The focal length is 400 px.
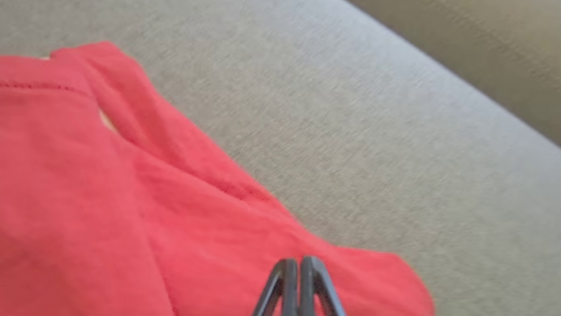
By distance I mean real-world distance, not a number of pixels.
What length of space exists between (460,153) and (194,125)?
150 mm

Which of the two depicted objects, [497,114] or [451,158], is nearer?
[451,158]

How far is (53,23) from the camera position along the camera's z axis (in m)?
0.247

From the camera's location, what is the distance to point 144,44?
24.5cm

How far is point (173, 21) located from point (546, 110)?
34.6cm

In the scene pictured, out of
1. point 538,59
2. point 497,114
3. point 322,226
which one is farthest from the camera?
point 538,59

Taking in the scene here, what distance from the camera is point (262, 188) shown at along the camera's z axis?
0.177 meters

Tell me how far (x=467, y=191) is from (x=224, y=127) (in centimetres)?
13.4

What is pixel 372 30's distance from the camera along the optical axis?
0.974 feet

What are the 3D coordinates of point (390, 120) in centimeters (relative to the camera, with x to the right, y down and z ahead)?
(6.4, -2.1, 23.9)

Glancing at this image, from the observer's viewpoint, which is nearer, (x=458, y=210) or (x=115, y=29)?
(x=458, y=210)

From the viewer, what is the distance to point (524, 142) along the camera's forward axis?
250mm

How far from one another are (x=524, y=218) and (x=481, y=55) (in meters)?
0.248

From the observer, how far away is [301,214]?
18.7 cm

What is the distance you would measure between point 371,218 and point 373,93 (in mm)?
91

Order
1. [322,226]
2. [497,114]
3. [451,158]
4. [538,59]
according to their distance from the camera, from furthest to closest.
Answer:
[538,59] > [497,114] > [451,158] > [322,226]

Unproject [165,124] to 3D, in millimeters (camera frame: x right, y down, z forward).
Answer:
(-50, -14, 180)

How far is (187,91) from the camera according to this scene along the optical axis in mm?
226

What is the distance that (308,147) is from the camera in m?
0.215

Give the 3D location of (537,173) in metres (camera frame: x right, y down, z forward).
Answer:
(0.153, 0.009, 0.234)

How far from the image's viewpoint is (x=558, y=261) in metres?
0.194

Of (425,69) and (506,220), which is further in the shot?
(425,69)

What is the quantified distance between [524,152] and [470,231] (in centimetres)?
8.1
